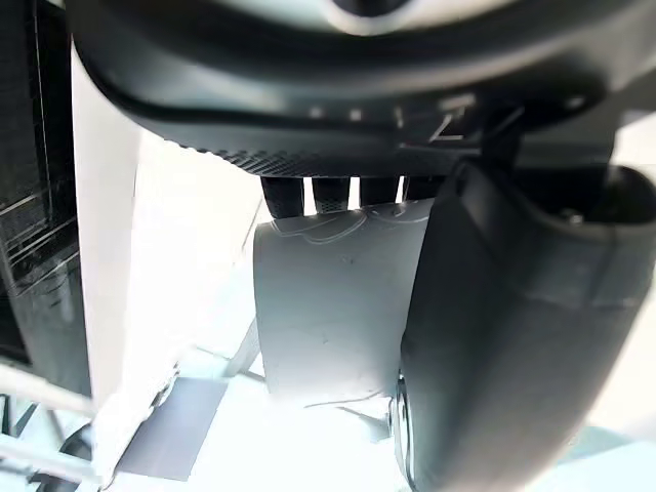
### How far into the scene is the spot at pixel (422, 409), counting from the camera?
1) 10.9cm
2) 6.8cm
2

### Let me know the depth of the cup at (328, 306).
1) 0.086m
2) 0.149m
1

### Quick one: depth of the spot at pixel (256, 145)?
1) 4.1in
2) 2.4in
2

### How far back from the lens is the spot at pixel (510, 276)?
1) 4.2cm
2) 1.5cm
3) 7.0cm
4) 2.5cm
1

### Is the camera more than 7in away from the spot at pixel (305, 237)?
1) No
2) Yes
1

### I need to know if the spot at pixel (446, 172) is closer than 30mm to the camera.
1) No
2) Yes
1

